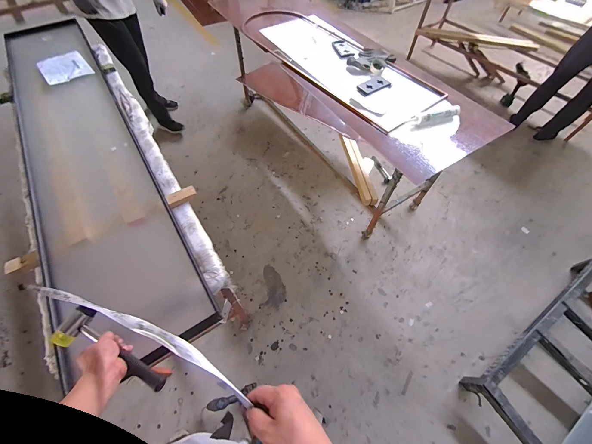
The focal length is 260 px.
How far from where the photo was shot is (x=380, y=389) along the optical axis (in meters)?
1.374

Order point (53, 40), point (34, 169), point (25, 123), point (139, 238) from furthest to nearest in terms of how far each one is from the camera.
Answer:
point (53, 40), point (25, 123), point (34, 169), point (139, 238)

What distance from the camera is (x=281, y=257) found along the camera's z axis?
1782mm

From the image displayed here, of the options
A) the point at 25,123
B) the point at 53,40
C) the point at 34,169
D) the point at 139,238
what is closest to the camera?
the point at 139,238

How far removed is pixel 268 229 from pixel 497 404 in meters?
1.549

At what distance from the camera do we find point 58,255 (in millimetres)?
852

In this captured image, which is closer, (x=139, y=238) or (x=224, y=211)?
(x=139, y=238)

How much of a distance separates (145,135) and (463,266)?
81.75 inches

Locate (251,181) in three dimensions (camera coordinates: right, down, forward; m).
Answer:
(-0.368, -0.336, 2.153)

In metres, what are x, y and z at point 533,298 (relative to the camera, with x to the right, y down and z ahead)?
(1.496, 0.484, 1.642)

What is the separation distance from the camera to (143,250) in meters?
0.920

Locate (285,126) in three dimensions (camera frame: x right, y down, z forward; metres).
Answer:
(-0.102, -0.889, 2.430)

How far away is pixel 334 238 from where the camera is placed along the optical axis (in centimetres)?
184.0

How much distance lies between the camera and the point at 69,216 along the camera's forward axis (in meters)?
0.935

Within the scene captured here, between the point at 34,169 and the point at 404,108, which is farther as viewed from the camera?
the point at 404,108

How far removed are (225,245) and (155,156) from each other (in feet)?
2.645

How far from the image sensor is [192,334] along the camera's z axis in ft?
2.324

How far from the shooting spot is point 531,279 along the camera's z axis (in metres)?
1.724

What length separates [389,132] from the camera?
125.4cm

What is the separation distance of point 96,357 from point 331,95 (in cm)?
145.0

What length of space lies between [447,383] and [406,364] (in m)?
0.214

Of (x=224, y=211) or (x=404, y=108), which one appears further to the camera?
(x=224, y=211)

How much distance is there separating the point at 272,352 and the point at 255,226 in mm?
856
